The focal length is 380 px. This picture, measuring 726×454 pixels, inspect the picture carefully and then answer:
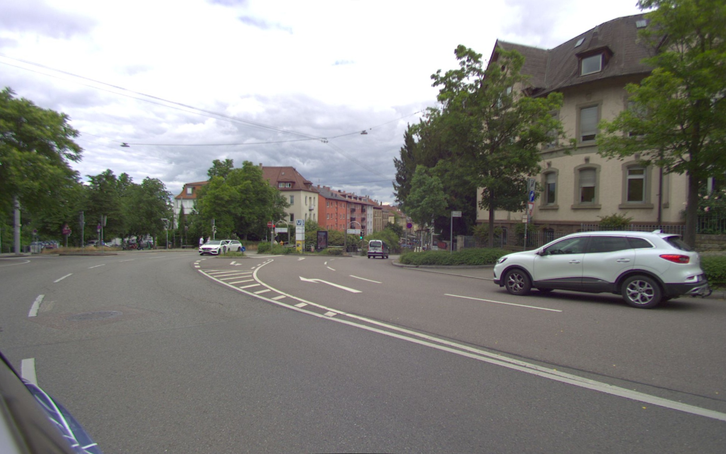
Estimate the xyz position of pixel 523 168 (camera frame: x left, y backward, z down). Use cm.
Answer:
(-841, -1908, -283)

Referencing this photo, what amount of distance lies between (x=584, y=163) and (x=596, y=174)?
967mm

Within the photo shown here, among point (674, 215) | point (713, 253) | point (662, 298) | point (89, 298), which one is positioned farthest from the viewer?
point (674, 215)

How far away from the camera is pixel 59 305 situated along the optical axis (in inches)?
324

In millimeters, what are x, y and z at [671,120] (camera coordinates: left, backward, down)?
(-8442, -10136, -2749)

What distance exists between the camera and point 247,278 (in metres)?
14.4

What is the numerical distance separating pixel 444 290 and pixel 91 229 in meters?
45.2

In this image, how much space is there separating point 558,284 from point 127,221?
4844 cm

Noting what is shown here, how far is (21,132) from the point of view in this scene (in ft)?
74.4

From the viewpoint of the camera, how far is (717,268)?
6917 mm

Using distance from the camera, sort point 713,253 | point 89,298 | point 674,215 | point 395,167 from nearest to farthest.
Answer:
point 713,253 < point 89,298 < point 674,215 < point 395,167

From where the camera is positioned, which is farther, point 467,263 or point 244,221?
point 244,221

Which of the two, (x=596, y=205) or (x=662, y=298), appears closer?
(x=662, y=298)

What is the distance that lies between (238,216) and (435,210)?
34.6m

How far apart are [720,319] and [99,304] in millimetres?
12401

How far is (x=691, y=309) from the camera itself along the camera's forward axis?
714cm

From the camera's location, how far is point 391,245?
64508 millimetres

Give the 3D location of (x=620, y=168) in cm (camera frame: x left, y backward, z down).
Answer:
(-1481, -2124, -312)

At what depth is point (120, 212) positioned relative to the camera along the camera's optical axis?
44.1 metres

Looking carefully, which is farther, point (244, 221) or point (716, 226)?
point (244, 221)

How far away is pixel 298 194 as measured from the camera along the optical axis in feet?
255

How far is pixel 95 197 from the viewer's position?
42.5 m

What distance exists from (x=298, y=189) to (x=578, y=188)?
6135cm
